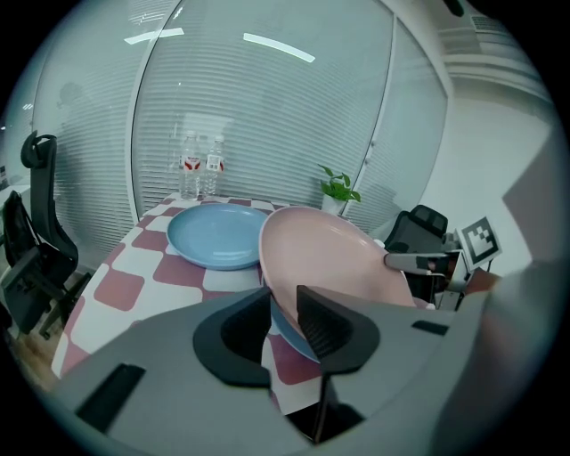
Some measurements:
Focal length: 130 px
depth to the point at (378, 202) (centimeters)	85.8
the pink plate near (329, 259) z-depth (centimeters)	18.0
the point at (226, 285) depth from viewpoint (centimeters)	19.1
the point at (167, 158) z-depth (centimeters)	39.2
